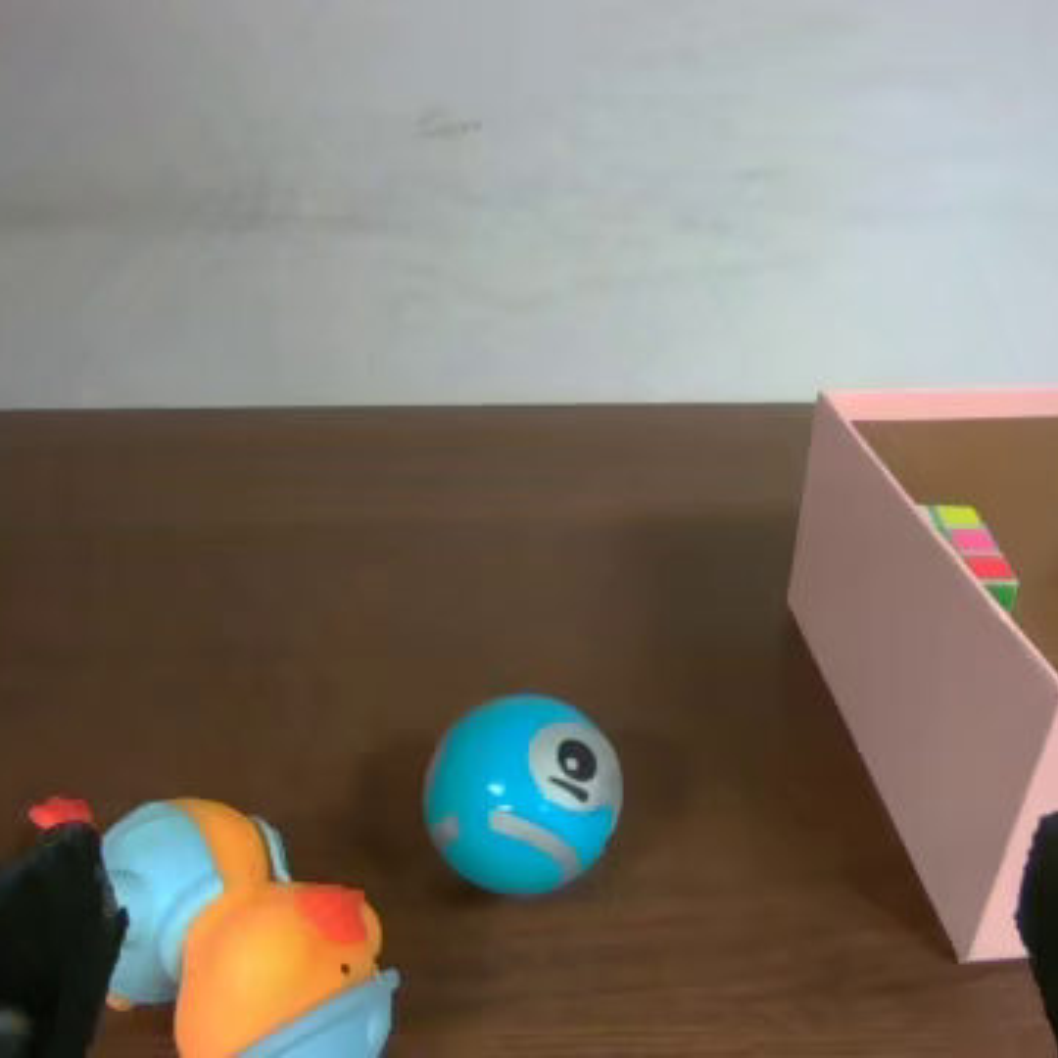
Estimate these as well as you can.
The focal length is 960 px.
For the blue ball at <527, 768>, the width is 55 mm.
